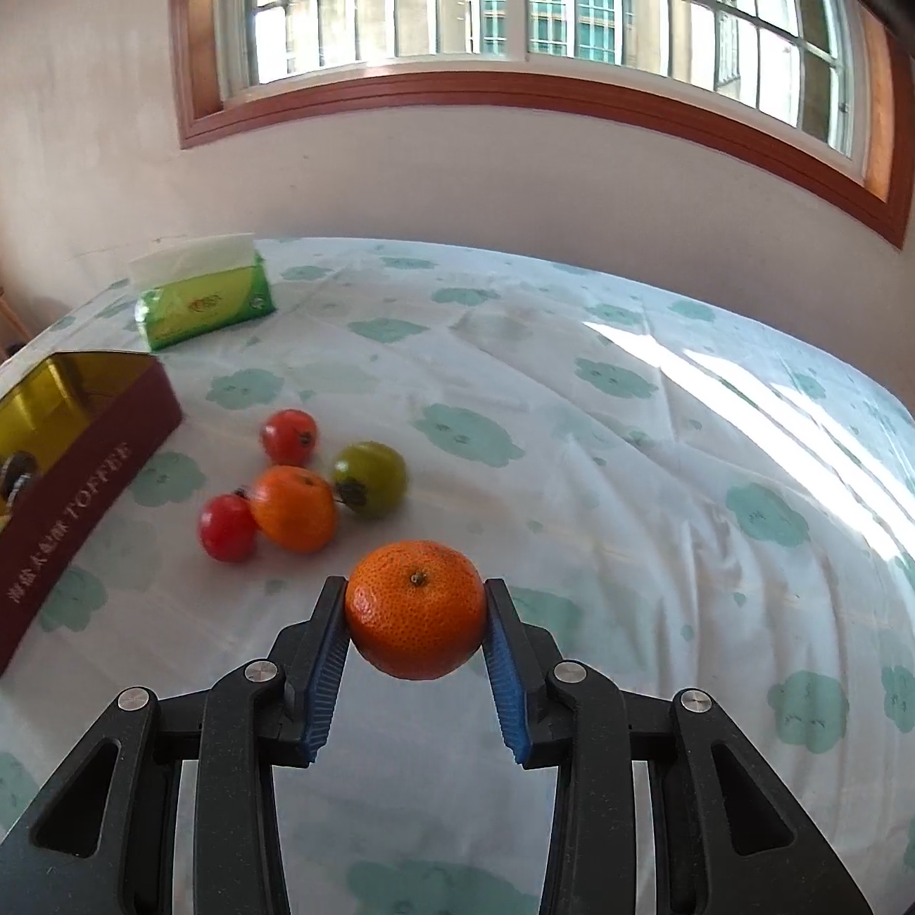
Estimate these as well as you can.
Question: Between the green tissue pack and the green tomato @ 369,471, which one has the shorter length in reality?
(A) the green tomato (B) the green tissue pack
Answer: (A)

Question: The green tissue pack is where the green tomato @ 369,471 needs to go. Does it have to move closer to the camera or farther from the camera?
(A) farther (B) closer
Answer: (A)

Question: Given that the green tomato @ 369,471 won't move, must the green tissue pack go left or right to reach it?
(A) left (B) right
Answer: (B)

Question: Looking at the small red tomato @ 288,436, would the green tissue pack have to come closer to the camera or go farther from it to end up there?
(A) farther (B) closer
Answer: (B)

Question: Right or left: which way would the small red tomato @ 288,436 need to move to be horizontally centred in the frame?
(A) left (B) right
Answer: (B)

